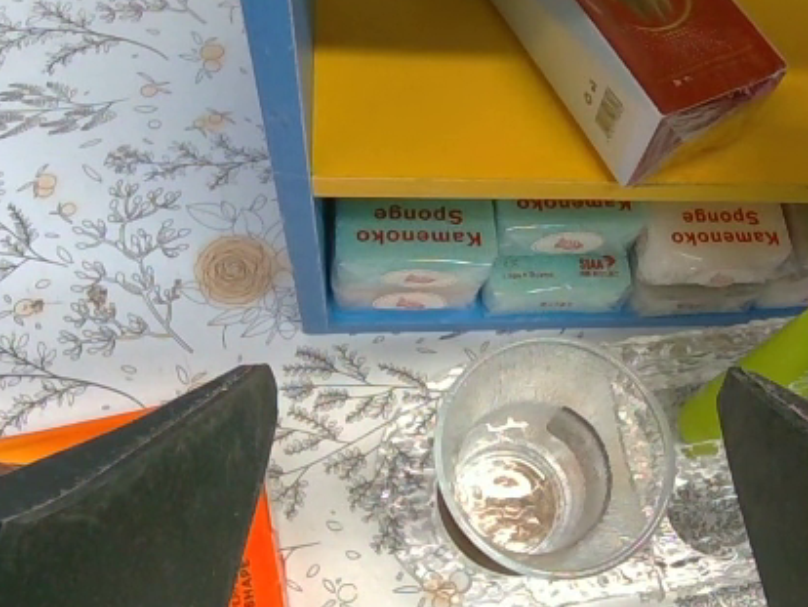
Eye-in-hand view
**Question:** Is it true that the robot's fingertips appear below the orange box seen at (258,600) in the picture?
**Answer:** no

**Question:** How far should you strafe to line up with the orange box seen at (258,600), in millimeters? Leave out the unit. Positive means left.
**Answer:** +97

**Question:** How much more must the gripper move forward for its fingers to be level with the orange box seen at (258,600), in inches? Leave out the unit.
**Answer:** 0.7

